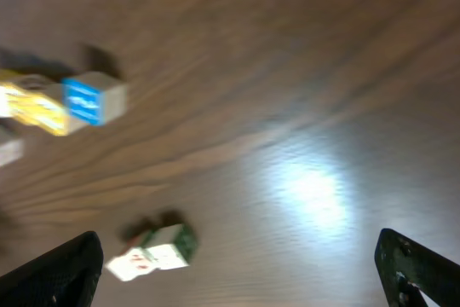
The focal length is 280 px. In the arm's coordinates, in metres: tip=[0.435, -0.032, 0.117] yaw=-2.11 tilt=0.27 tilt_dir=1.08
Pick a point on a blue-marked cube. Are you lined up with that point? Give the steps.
Blue-marked cube: pixel (94, 92)
Going straight down, the gripper lands at: (280, 129)
Offset right in the picture ≈ -0.134 m
Offset up in the picture ≈ 0.025 m
Picture right, in the arm's axes = (cos(yaw), sin(yaw)) = (cos(-2.11), sin(-2.11)) = (-0.513, -0.858)
Picture up, in the arm's axes = (-sin(yaw), cos(yaw)) = (0.858, -0.513)
Move = offset right · picture right + offset up · picture up = -0.134 · (-0.513, -0.858) + 0.025 · (0.858, -0.513) = (0.090, 0.102) m
Target = tip + move = (0.435, -0.032) + (0.090, 0.102) = (0.525, 0.070) m
Distance to move = √(0.090² + 0.102²) = 0.136 m
Lined up (within 0.02 m)? 0.136 ≥ 0.02, so no
